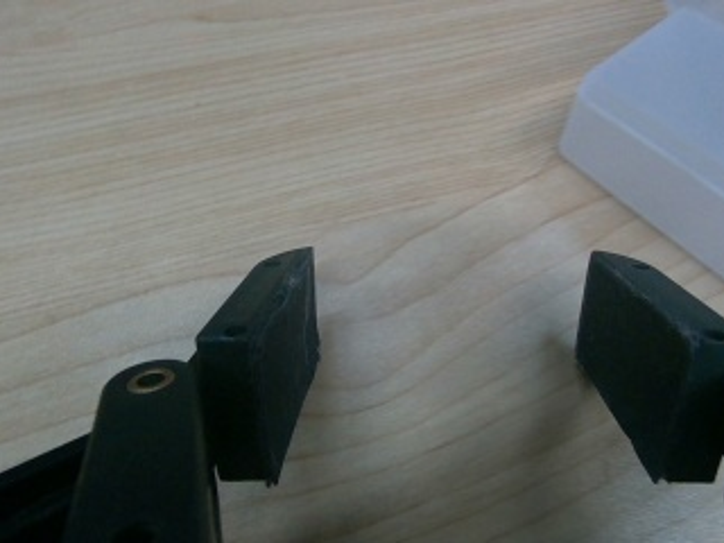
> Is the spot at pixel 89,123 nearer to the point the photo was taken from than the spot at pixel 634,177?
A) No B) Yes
A
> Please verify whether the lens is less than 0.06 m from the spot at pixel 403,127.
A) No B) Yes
A
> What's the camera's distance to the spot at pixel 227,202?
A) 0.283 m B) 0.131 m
B
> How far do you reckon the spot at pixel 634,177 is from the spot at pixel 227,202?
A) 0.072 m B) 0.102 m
B
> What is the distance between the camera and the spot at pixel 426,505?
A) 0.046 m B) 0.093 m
B
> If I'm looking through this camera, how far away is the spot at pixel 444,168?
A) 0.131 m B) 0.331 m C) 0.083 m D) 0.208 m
A
